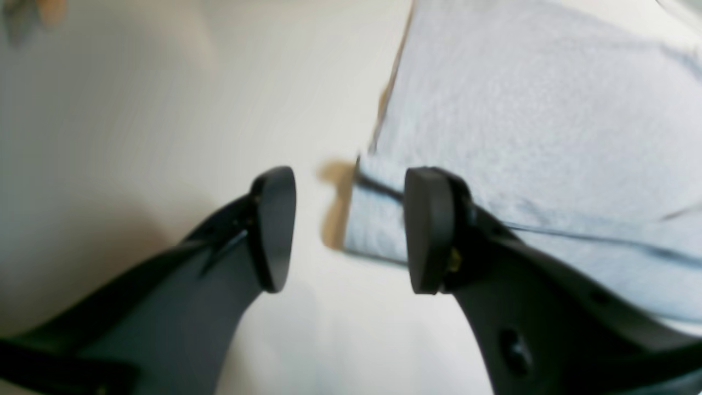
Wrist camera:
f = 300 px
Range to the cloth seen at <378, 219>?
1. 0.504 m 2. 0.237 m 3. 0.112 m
2

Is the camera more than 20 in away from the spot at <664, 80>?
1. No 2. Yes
1

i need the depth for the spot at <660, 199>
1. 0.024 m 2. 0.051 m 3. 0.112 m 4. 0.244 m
4

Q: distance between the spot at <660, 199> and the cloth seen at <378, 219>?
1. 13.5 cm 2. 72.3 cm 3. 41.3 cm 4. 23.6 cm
4

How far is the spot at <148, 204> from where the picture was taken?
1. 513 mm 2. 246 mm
2

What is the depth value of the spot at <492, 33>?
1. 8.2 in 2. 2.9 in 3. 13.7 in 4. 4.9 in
3

